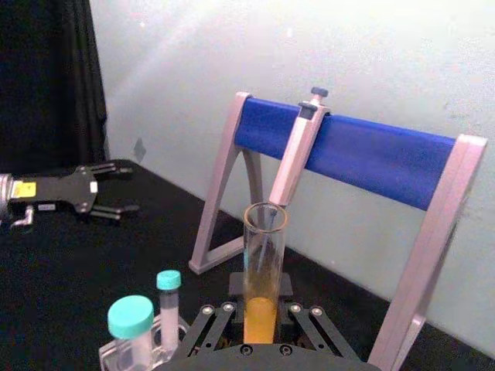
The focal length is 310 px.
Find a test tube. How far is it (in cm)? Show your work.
Location: (131, 313)
Edges: (110, 333), (150, 333)
Span in the image = 150 - 110 = 40 px
Actual span ≈ 3.0 cm
Depth = focal length × actual span / span in the image = 310 × 3.0 / 40 = 23.2 cm
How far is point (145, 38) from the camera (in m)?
0.72
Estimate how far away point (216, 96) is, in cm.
60.6
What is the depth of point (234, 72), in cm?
55.9
